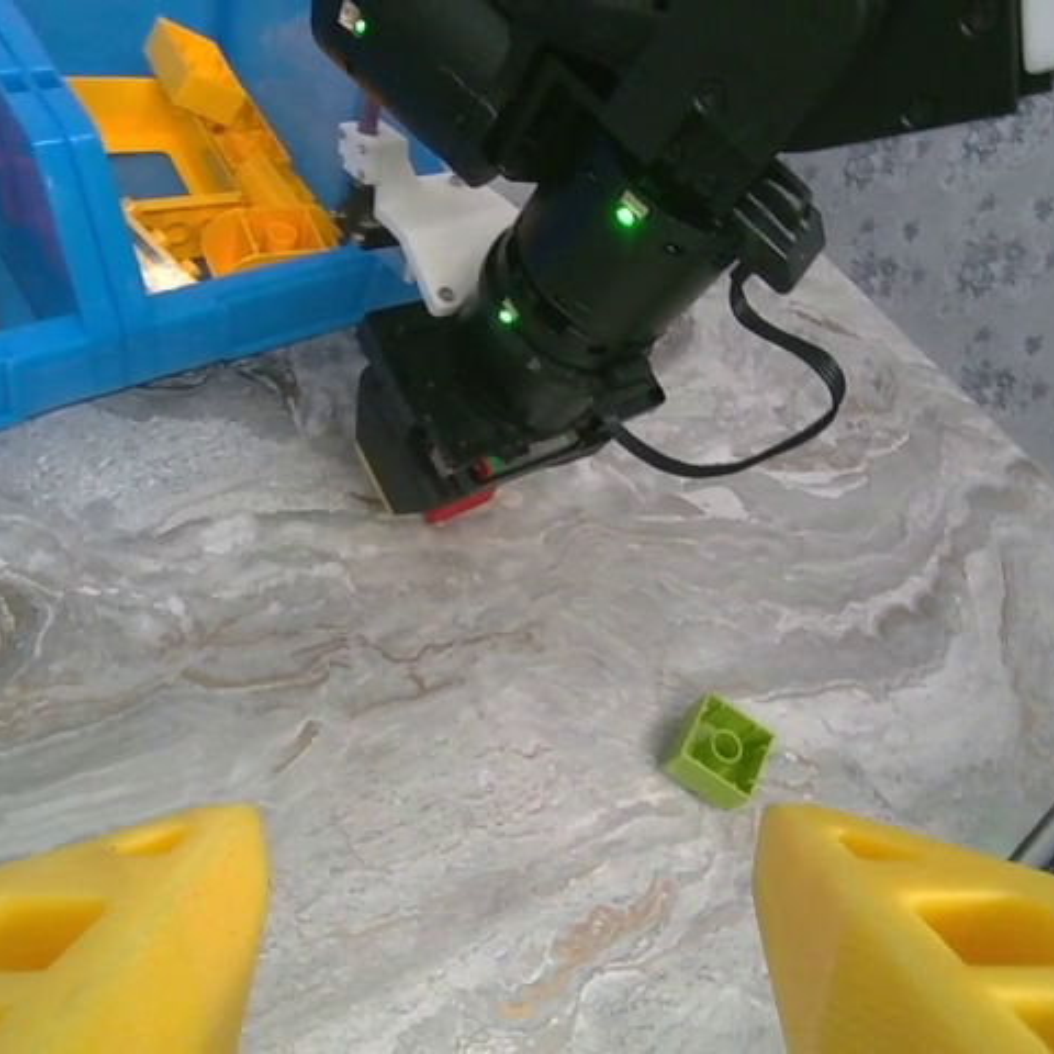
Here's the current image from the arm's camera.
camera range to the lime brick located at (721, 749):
342 mm
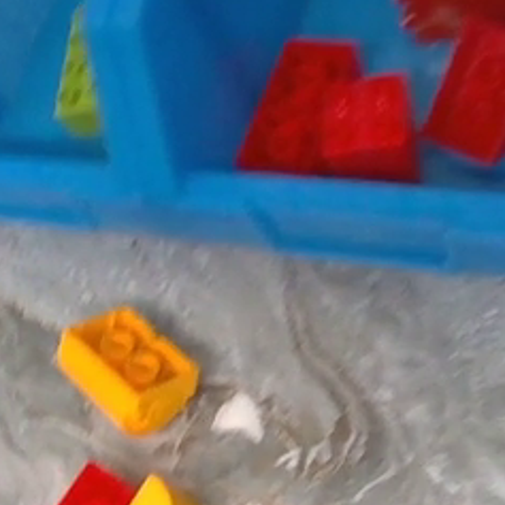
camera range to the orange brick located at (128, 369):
320 mm
